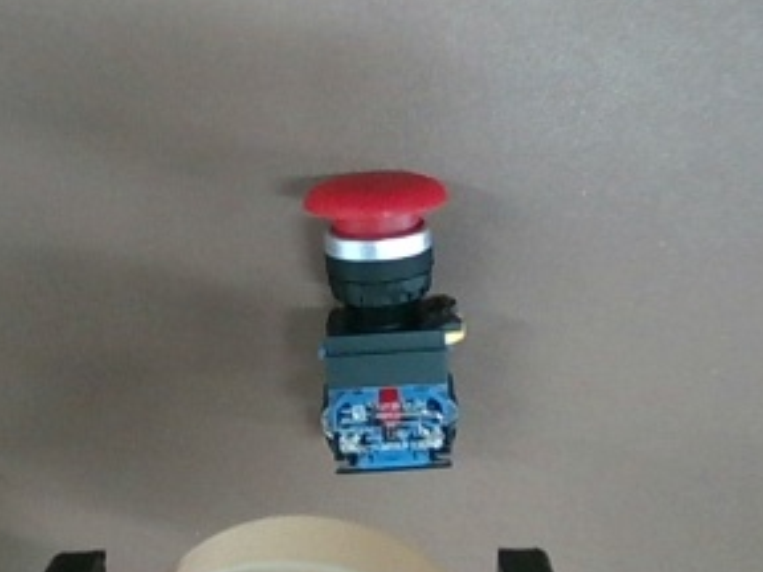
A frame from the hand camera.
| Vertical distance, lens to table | 29.1 centimetres. |
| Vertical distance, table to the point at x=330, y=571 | 15.8 centimetres. |
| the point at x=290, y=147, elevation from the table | 0.0 centimetres. |
